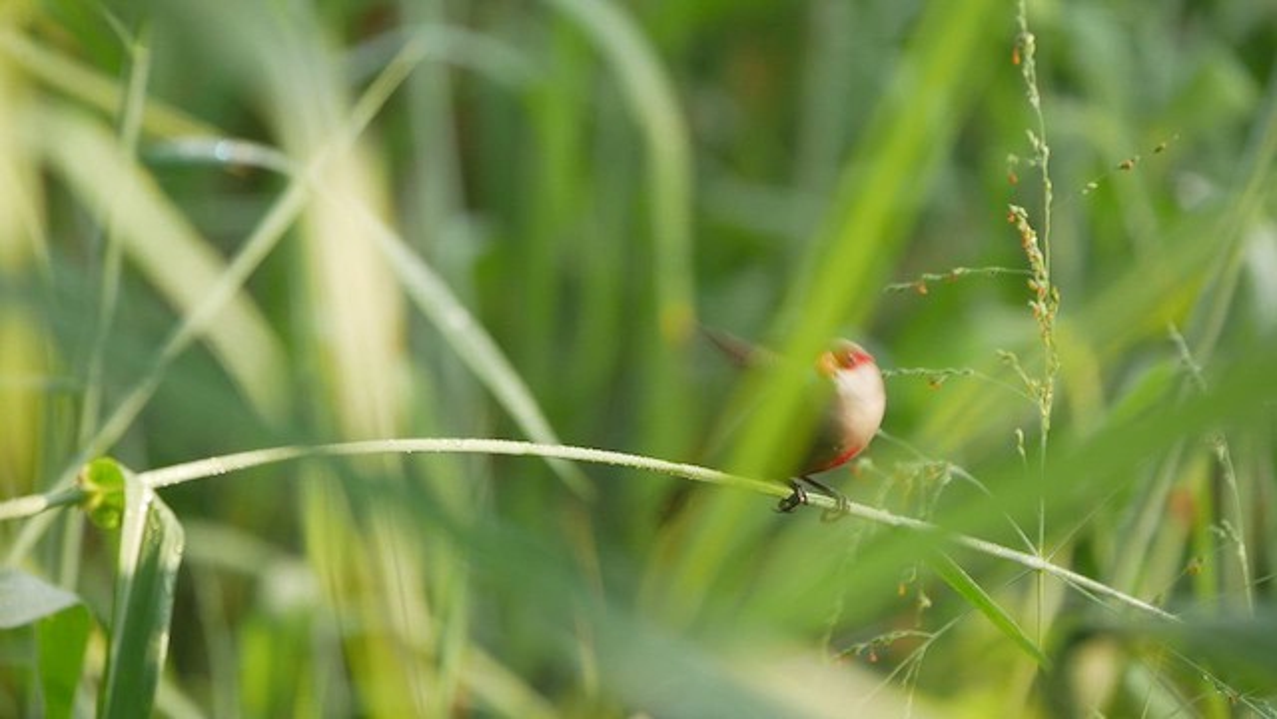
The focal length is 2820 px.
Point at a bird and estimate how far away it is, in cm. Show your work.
Location: (837, 410)
Edge pixels: (725, 332), (847, 506)
Size in the image = √((847 - 725)² + (506 - 332)²) = 213 px
Actual size ≈ 8.6 cm
Depth = focal length · actual size / size in the image = 2820 · 8.6 / 213 = 113.9 cm
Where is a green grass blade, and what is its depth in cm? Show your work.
Location: (986, 606)
Edge pixels: (934, 558), (1048, 666)
Size in the image = √((1048 - 934)² + (666 - 558)²) = 157 px
Actual size ≈ 6.0 cm
Depth = focal length · actual size / size in the image = 2820 · 6.0 / 157 = 107.8 cm
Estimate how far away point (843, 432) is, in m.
1.145
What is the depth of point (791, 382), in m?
1.283
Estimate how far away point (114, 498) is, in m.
1.094
